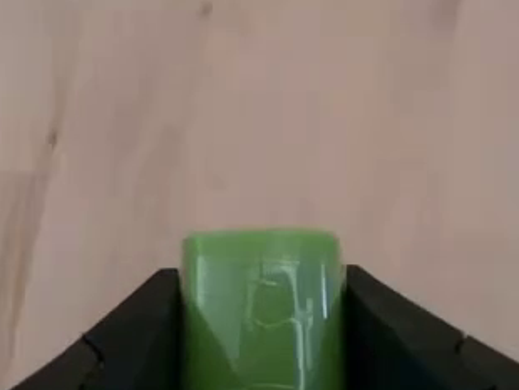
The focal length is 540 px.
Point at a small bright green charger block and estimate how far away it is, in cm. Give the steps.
Pixel: (263, 277)
Opposite edges: (185, 317), (342, 315)
Span in the image = sqrt((342 - 185)^2 + (317 - 315)^2) = 157 px
True span ≈ 2.5 cm
Depth = focal length * true span / span in the image = 540 * 2.5 / 157 = 8.6 cm
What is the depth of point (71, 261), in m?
0.193
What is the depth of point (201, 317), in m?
0.086
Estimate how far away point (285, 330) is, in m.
0.083
